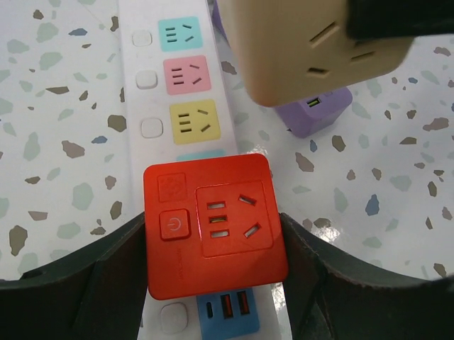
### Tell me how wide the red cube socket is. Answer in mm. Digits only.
57

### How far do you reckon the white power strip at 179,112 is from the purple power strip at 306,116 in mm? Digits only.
99

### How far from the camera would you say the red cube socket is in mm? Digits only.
116

